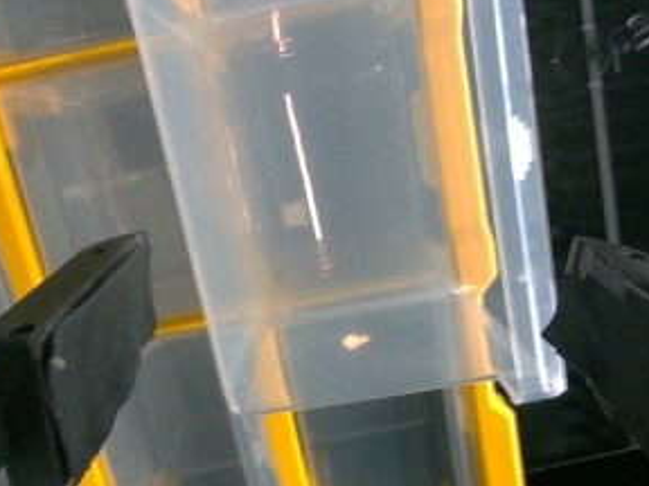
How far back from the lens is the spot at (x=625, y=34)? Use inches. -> 81.3
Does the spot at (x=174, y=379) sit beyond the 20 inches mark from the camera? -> No
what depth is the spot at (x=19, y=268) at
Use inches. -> 8.0
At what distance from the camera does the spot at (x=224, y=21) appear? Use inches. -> 7.7
